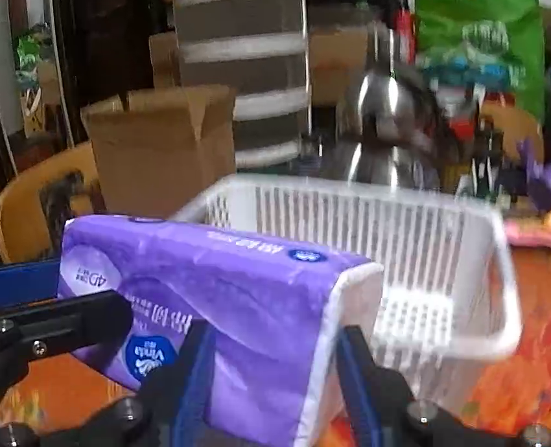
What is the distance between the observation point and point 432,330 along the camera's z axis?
0.38 metres

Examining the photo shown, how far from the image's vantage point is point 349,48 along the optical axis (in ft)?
3.08

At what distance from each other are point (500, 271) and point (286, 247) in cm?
23.0

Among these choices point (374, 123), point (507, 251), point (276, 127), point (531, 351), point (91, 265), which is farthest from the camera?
point (276, 127)

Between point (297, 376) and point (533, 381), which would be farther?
point (533, 381)

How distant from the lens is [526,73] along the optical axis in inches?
33.77

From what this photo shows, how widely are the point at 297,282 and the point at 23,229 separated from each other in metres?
0.64

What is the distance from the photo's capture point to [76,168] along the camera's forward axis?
71.4 centimetres

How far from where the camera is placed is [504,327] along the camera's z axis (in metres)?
0.22

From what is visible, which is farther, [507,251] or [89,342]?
[507,251]

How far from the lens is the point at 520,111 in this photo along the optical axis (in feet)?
2.85

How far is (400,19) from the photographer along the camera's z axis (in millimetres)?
1012

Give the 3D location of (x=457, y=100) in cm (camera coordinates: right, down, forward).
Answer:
(29.8, -20.2, 58.1)

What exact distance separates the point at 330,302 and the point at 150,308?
0.209ft

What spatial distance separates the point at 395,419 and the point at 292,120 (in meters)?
0.65

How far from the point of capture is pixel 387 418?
0.07 metres

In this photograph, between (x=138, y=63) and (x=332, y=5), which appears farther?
(x=138, y=63)

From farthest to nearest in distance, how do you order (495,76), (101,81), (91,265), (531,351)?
(101,81), (495,76), (531,351), (91,265)

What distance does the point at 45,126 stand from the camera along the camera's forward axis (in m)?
1.59

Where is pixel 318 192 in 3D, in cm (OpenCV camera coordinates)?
(4.7, -3.3, 43.1)

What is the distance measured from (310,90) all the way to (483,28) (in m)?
0.58

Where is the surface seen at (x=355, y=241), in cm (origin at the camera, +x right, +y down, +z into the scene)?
(8.9, 2.0, 43.6)

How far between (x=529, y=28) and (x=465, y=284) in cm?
88.7
